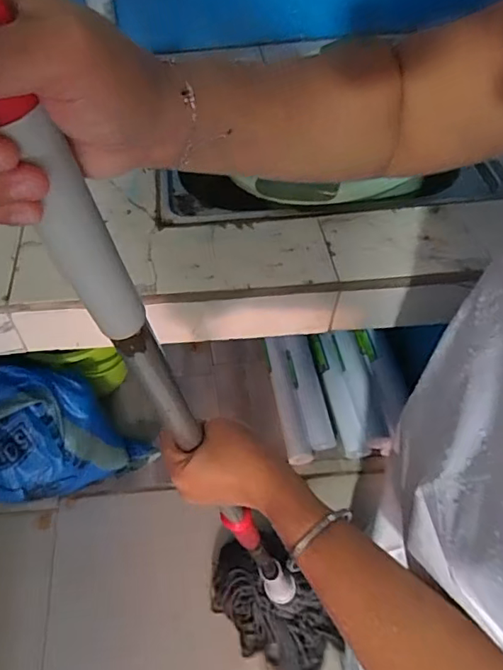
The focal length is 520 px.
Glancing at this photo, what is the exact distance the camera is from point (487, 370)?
30.7cm

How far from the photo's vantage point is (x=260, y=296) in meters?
0.629

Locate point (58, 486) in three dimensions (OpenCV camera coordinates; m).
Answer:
(-0.416, 0.309, 1.104)

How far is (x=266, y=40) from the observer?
3.026 ft

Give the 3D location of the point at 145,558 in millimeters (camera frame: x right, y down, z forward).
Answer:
(-259, 494, 1268)

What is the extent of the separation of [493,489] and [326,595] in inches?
6.52

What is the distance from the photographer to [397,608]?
381 millimetres

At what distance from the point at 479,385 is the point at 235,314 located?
1.217 ft

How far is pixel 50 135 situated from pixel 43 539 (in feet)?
4.197

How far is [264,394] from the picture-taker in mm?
1483

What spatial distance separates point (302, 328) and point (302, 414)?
73.6 cm

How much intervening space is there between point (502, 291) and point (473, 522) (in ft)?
0.394

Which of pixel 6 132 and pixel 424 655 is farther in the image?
pixel 424 655

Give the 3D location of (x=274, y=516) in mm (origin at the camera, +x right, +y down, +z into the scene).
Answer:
(11, 129, 427)

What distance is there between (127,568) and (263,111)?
1.230 m

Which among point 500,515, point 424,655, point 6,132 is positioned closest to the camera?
point 6,132

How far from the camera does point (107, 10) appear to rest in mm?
771

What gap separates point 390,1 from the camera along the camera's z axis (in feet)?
3.003

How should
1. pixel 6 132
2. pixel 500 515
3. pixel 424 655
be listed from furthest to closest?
1. pixel 424 655
2. pixel 500 515
3. pixel 6 132

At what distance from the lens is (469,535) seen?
11.44 inches

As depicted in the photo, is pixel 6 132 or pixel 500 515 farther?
pixel 500 515

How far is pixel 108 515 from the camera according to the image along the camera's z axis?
1.286 m

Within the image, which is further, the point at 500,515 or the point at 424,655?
the point at 424,655
